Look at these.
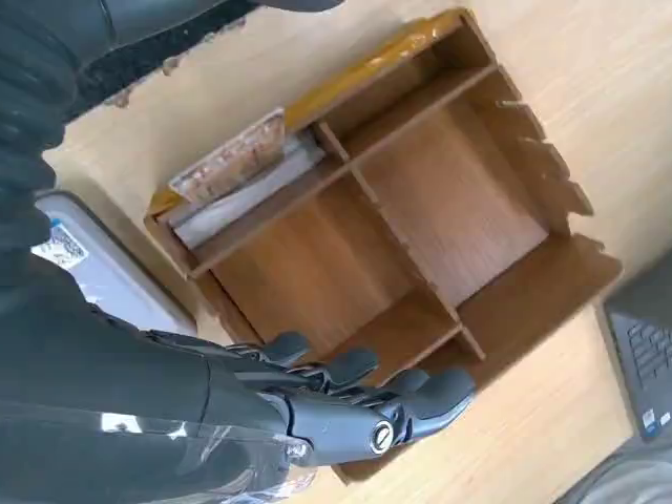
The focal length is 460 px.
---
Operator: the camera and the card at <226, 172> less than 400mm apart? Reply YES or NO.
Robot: YES
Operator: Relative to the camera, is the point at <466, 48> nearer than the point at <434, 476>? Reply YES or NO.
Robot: YES
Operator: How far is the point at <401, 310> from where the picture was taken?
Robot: 283mm or so.
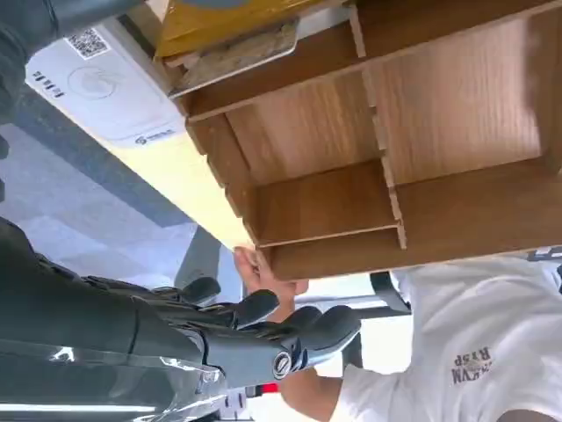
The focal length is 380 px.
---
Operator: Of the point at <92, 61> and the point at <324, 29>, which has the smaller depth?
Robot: The point at <324, 29> is the nearer one.
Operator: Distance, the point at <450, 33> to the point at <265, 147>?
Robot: approx 140mm
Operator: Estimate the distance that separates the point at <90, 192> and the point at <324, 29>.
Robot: They're about 1960mm apart.
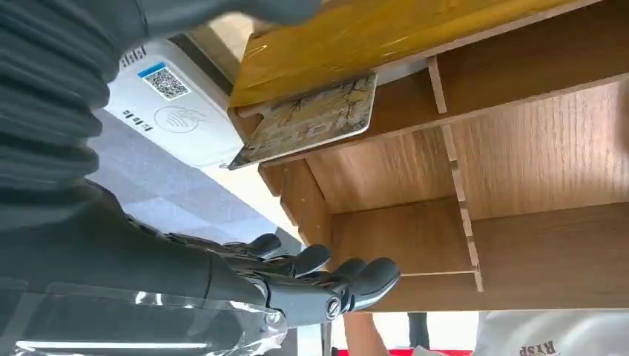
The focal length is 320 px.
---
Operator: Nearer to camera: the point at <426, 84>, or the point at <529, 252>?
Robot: The point at <426, 84>.
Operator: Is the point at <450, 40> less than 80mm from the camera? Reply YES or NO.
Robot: NO
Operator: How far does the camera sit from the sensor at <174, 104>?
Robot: 221mm, roughly.
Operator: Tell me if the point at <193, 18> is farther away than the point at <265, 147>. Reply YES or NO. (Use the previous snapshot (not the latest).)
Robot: NO
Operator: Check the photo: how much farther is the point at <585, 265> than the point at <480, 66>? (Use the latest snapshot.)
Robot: Roughly 47mm farther from the camera.
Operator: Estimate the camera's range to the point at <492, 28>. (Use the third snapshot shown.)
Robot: About 116mm from the camera.
